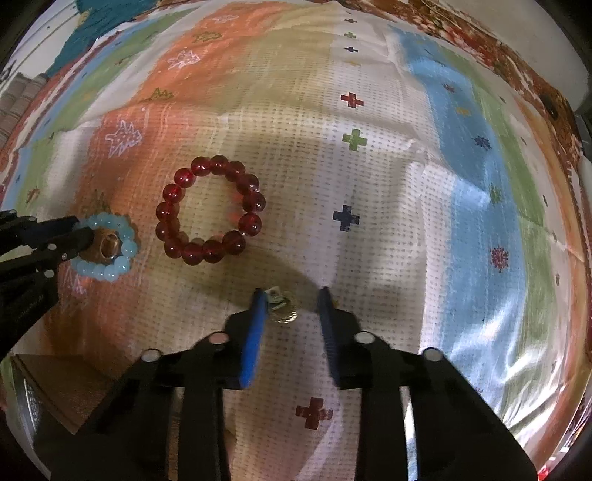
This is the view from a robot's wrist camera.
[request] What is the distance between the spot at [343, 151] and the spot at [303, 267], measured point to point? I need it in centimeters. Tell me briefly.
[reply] The distance of the spot at [343, 151] from the spot at [303, 267] is about 8.2 cm.
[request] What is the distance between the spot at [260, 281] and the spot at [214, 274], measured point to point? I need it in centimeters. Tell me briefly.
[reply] The distance of the spot at [260, 281] from the spot at [214, 274] is about 2.7 cm.
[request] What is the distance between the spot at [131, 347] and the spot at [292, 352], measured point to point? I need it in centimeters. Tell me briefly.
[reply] The distance of the spot at [131, 347] from the spot at [292, 352] is about 10.3 cm.
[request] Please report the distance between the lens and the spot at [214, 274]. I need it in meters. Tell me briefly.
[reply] Measured from the camera, the spot at [214, 274] is 0.122 m away.
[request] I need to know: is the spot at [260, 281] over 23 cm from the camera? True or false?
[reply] False.
